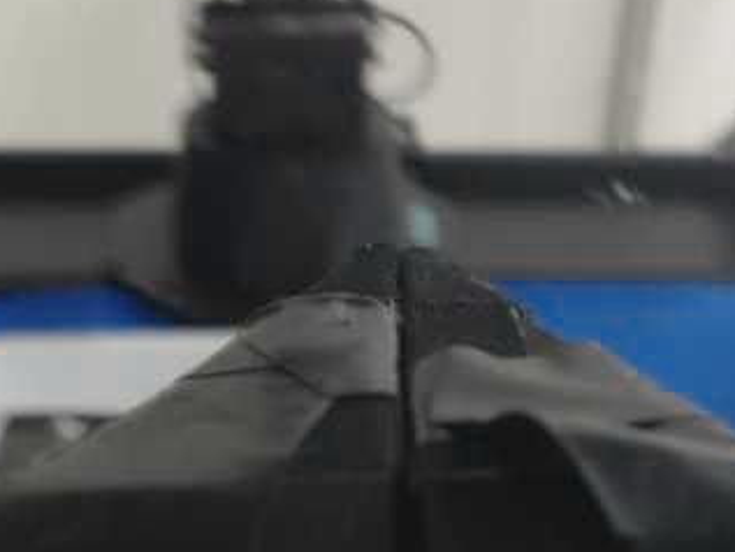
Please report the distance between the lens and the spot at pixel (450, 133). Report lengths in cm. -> 142.9 cm
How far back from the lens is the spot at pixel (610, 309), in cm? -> 79.2 cm
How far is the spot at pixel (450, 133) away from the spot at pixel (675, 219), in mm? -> 548 mm
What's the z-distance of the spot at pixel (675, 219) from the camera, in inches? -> 35.5 in
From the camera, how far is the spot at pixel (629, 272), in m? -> 0.829 m
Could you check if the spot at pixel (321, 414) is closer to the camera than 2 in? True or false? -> False
